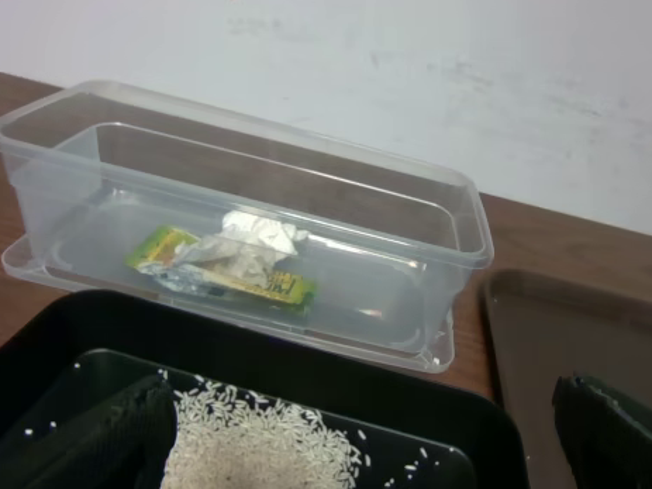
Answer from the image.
Query: Looking at the image, how far left or right of the fingertips is the black tray at x=23, y=379?
(A) 6.9 in right
(B) 6.9 in left
Result: B
Query: how far forward along the approach axis is the black tray at x=23, y=379 relative to the finger tips
(A) 2.8 in
(B) 6.2 in
(C) 9.1 in
(D) 4.2 in
Result: D
